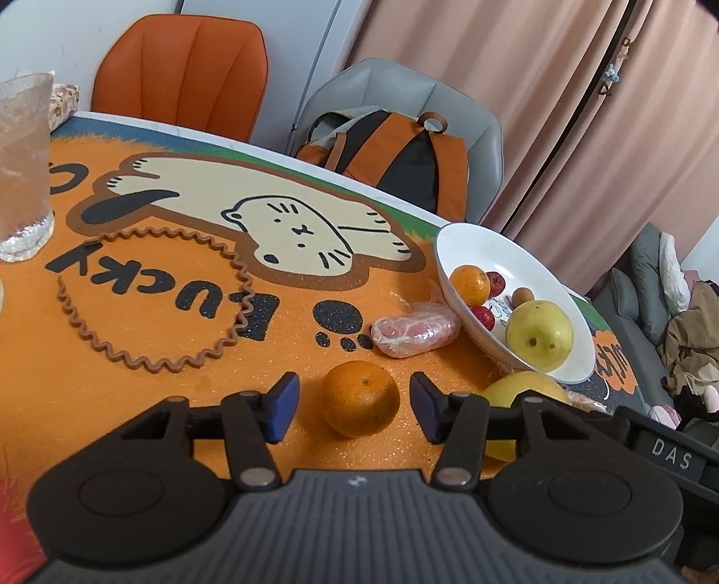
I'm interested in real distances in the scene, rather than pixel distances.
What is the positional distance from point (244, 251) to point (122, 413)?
15.5cm

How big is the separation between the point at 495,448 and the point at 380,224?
0.256 metres

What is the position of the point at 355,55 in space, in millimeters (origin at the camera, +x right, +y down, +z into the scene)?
(-3, -985, 1093)

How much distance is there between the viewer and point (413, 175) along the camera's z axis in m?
0.613

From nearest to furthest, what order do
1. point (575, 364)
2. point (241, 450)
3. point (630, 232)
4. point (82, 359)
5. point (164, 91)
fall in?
point (241, 450)
point (82, 359)
point (575, 364)
point (164, 91)
point (630, 232)

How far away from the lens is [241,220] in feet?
0.904

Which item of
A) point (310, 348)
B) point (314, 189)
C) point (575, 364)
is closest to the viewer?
point (310, 348)

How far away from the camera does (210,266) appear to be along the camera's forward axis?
226 millimetres

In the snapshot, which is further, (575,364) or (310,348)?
(575,364)

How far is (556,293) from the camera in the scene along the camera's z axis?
1.133 feet

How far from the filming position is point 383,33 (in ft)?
3.360

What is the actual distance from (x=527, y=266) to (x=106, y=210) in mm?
444

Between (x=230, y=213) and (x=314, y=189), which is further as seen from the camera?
(x=314, y=189)

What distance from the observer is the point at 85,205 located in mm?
214

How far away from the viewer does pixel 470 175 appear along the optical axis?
0.680 metres

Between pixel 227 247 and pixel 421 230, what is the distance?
231mm

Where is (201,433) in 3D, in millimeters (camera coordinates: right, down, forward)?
(-46, 40, 86)

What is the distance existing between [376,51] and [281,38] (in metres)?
0.547

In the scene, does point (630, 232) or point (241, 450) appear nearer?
point (241, 450)

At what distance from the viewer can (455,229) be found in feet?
1.083

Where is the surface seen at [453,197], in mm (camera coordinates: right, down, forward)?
(193, -201, 624)

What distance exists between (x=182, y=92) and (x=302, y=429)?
93.1 cm

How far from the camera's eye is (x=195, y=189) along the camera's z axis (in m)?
0.284
